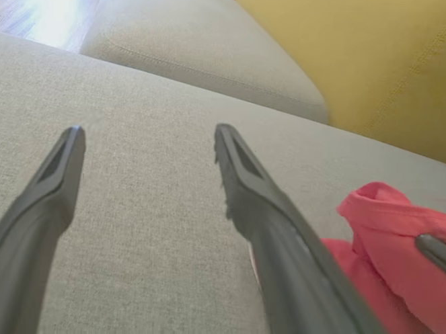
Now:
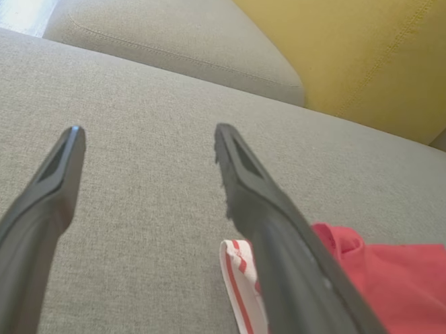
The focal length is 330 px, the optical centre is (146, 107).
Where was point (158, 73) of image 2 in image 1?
[189, 88]
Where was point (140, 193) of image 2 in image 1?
[178, 190]
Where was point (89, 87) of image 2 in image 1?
[130, 99]
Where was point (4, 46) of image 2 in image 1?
[54, 61]
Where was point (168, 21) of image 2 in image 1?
[196, 41]
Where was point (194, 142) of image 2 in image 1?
hidden
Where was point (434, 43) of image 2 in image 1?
out of view
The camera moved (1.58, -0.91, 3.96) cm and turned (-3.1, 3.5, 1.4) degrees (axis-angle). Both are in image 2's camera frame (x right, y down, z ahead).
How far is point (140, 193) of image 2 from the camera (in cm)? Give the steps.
Match in image 1: (178, 190)
Lens distortion: small
Without the rotation = (178, 190) rotated by (3.1, -3.5, -1.4) degrees = (159, 170)
Shift in y = 170 − 193 = -23 px
Pixels from centre = 170 − 107 = 63 px
Depth = (focal length × move down − pixels from centre × move ahead) / shift = (330 × (-0.91) − 63 × 3.96) / (-23) = (-300.3 − 249.48) / (-23) = -549.78 / (-23) = 23.9 cm
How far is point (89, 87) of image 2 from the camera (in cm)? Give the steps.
Match in image 1: (130, 99)
Lens distortion: small
Without the rotation = (130, 99) rotated by (3.1, -3.5, -1.4) degrees = (109, 82)
Shift in x = 109 − 89 = 20 px
Pixels from centre = 109 − 146 = -37 px
Depth = (focal length × move right − pixels from centre × move ahead) / shift = (330 × 1.58 − (-37) × 3.96) / 20 = (521.4 − (-146.52)) / 20 = 667.92 / 20 = 33.4 cm
